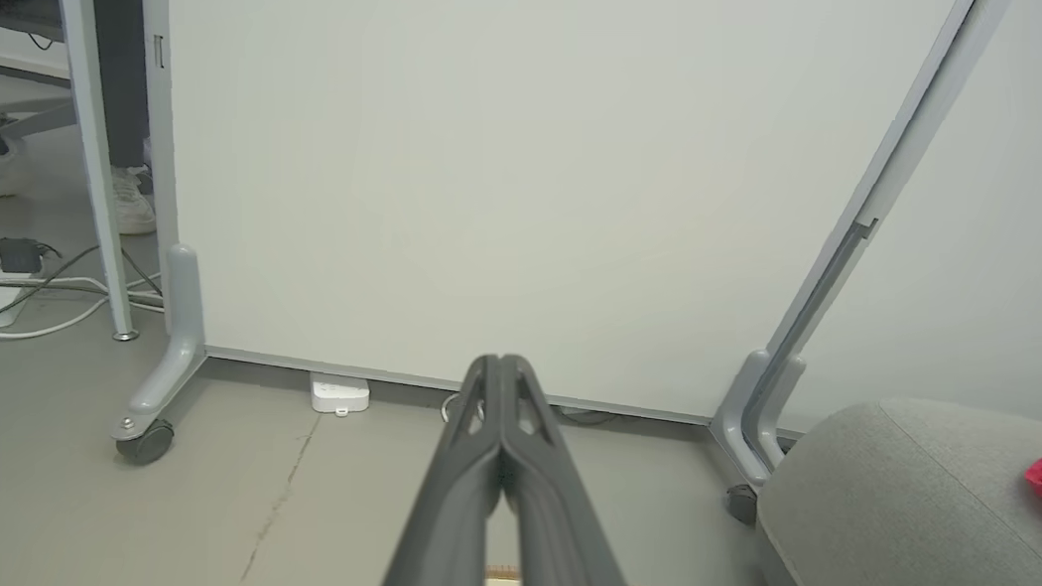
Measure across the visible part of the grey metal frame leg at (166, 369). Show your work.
True size ≈ 28.1 cm
Endpoints: (138, 461), (198, 268)
Size in the image = √((198 − 138)² + (461 − 268)²) = 202 px
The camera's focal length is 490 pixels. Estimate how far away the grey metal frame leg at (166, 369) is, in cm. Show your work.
Distance from the camera = focal length × true size ÷ size in the image = 490 × 28.1 ÷ 202 = 68.2 cm
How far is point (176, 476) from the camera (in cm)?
64.4
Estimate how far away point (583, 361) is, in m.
0.843
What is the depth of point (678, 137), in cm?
67.1
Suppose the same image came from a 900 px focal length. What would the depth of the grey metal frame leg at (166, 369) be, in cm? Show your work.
Distance from the camera = focal length × true size ÷ size in the image = 900 × 28.1 ÷ 202 = 125.2 cm
